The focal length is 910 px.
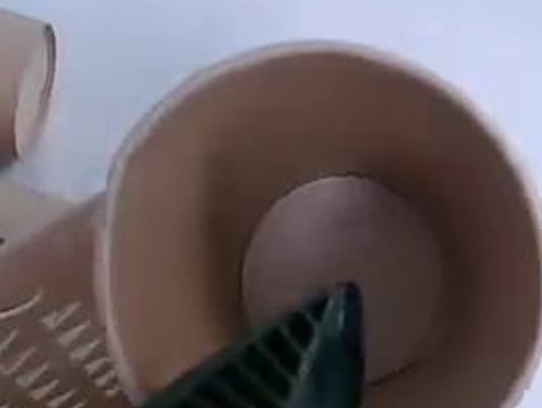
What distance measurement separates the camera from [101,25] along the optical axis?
0.410 m

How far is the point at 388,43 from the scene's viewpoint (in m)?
0.408

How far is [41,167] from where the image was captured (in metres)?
0.391

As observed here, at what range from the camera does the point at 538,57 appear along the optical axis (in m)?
0.408

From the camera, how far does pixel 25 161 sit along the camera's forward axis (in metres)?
0.391

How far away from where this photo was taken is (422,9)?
41.6 centimetres

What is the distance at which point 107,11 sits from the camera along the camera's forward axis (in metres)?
0.412

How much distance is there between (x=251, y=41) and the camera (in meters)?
0.409
